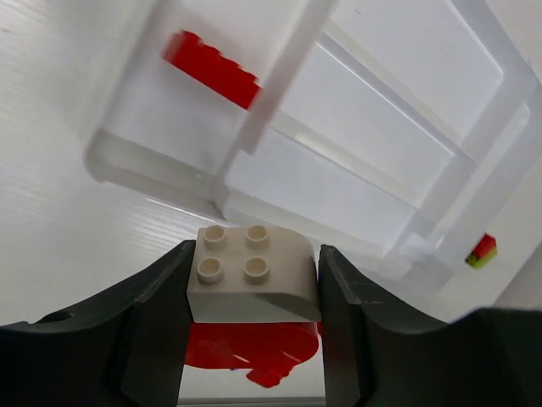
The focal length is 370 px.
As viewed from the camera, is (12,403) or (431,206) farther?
(431,206)

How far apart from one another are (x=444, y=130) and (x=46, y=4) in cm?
38.1

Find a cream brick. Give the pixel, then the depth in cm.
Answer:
(255, 284), 12.4 cm

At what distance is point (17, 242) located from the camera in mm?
264

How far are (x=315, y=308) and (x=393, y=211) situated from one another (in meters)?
0.332

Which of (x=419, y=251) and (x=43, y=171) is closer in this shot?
(x=43, y=171)

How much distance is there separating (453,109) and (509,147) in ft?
0.473

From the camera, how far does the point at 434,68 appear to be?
0.362m

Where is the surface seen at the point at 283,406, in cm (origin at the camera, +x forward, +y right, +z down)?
(52.8, 1.8, 29.7)

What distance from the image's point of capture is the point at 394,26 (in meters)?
0.321

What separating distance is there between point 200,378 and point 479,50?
47.0cm

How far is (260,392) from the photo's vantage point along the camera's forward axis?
0.487 meters

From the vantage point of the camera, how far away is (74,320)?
71 mm

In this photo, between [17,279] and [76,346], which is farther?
[17,279]

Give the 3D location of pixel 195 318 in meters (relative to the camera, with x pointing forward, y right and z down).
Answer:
(0.133, -0.028, 0.042)

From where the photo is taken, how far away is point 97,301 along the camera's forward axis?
86 millimetres

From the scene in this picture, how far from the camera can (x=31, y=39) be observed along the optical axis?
0.217 meters

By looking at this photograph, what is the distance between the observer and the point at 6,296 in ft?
0.913
